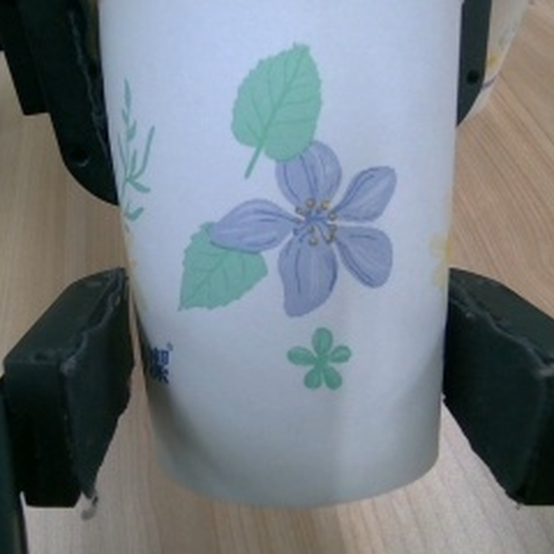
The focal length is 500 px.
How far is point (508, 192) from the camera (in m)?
0.242
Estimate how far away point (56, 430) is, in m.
0.068
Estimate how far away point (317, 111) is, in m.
0.064
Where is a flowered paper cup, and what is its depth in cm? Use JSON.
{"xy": [282, 98], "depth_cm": 6.3}
